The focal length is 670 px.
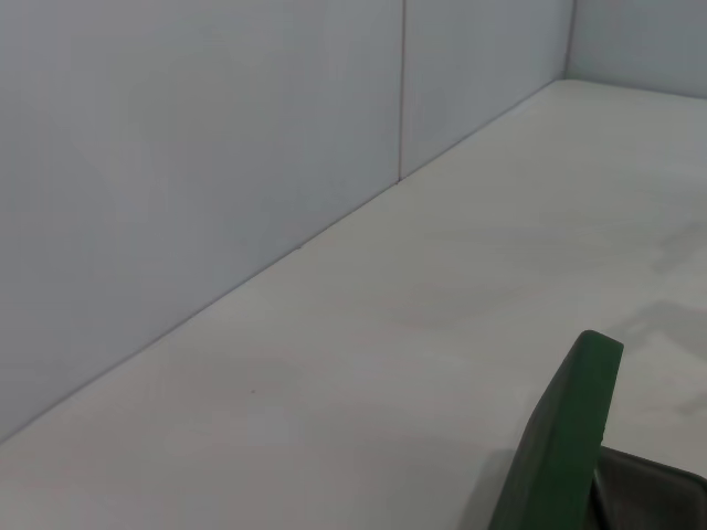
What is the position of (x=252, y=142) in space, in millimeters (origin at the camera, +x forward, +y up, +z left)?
(422, 79, 59)

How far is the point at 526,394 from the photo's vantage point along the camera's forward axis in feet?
1.183

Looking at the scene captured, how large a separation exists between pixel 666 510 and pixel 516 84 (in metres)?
0.546

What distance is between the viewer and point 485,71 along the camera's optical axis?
0.663m

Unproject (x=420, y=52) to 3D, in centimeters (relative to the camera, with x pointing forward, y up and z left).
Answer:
(55.2, 17.6, -6.1)

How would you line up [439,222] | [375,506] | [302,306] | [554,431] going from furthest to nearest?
1. [439,222]
2. [302,306]
3. [375,506]
4. [554,431]

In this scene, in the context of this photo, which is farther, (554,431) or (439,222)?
(439,222)

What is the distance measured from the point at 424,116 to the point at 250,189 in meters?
0.222

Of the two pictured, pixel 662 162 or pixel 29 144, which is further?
pixel 662 162

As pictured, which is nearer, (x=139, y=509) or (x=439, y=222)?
(x=139, y=509)

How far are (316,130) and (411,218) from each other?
0.114 meters

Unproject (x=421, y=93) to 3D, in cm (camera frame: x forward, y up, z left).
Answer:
(57.6, 15.0, -6.4)

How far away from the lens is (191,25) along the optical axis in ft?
1.145

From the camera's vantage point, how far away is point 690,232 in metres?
0.507

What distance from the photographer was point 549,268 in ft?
1.537

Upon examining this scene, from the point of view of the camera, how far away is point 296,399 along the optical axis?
36.2cm

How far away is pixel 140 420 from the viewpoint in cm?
35.2

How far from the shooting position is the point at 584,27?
2.648 ft

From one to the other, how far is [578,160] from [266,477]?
44.9 centimetres

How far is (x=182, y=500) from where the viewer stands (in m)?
0.307

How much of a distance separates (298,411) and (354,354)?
5.4cm

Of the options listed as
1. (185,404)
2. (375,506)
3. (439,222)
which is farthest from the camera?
(439,222)

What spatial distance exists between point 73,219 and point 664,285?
0.364m
